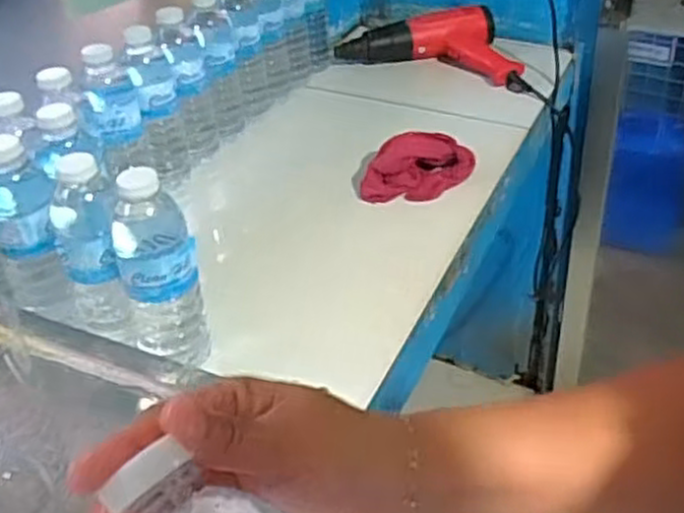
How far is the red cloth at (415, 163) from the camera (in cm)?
94.3
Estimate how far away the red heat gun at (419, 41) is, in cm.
120.5
